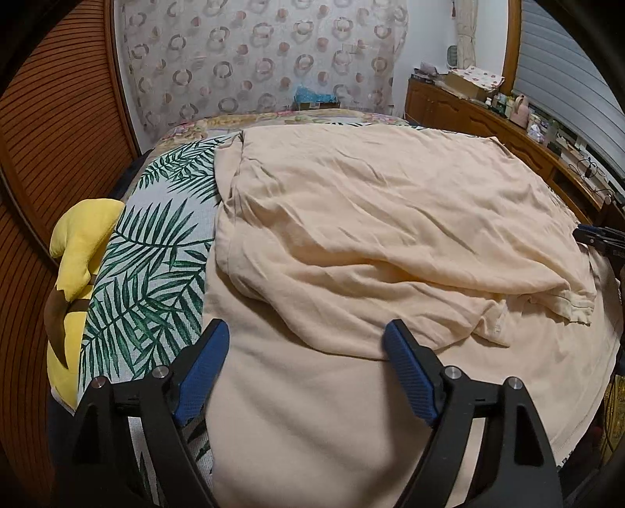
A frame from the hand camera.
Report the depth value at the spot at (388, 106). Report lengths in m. Somewhere near 1.767 metres.
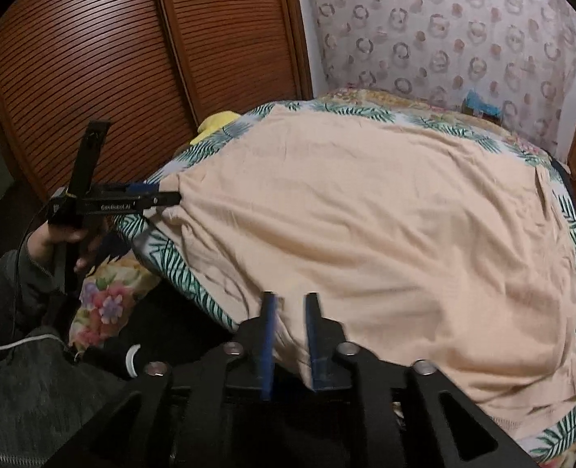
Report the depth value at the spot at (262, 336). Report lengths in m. Somewhere near 0.091 metres.
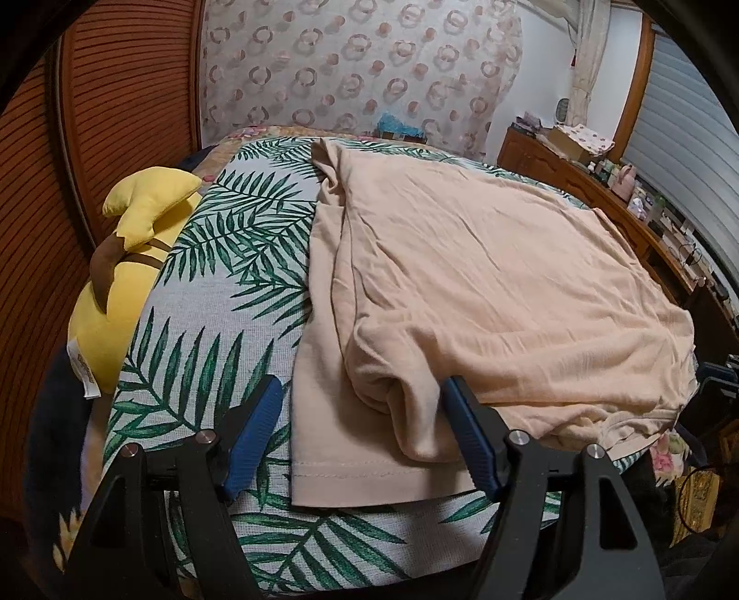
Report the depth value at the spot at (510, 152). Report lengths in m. Somewhere near 1.806 metres.
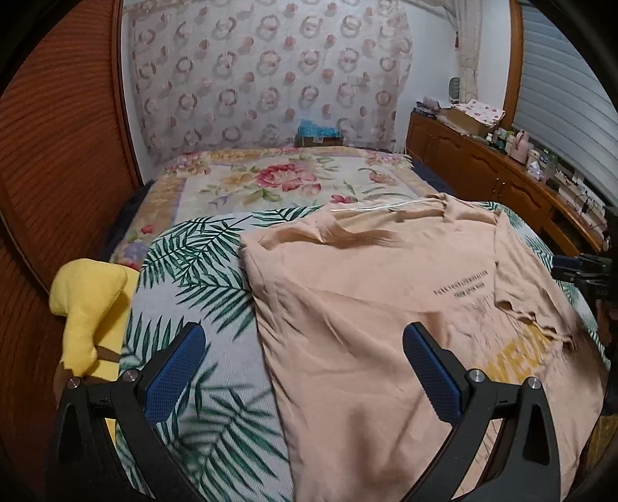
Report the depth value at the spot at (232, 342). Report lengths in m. Somewhere near 0.174 metres.
